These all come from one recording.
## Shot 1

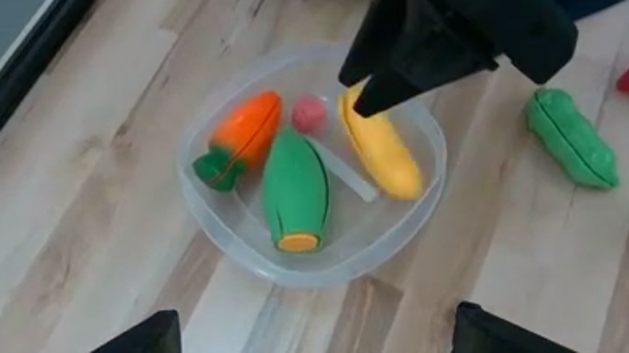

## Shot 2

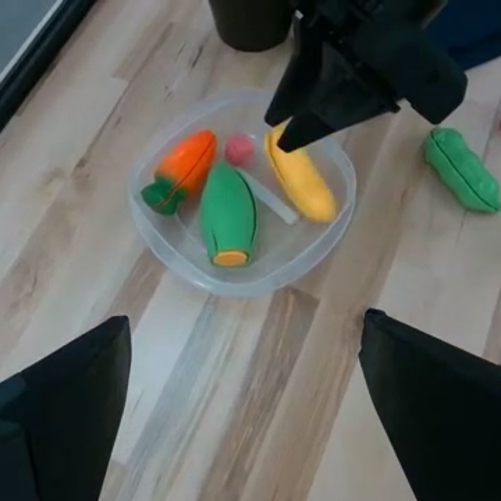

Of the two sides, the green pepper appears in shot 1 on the right.
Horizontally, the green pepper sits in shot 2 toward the right.
